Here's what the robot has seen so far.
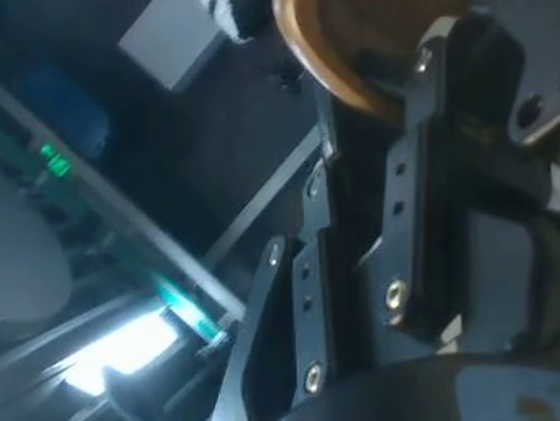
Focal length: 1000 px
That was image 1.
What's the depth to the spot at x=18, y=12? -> That's 4.92 m.
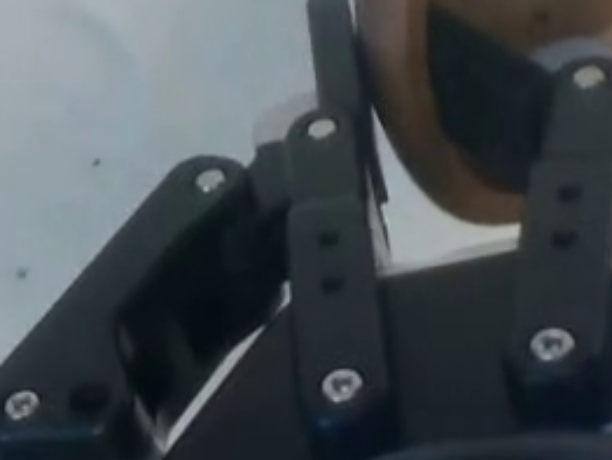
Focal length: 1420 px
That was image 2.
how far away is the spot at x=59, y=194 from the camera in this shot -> Close to 0.47 m.
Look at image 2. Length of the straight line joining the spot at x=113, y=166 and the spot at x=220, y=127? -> Around 0.04 m.
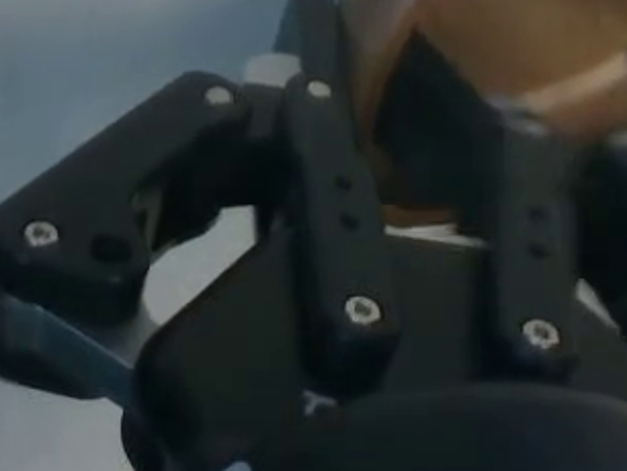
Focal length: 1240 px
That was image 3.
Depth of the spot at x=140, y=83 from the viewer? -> Close to 0.30 m.
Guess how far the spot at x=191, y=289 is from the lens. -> Roughly 0.34 m.
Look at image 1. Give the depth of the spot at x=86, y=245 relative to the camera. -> 4.92 m from the camera.
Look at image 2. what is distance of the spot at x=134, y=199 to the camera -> The camera is 0.46 m from the spot at x=134, y=199.
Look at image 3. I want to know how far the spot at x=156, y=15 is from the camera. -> Roughly 0.29 m from the viewpoint.
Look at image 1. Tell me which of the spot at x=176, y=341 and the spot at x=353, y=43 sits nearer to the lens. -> That would be the spot at x=353, y=43.
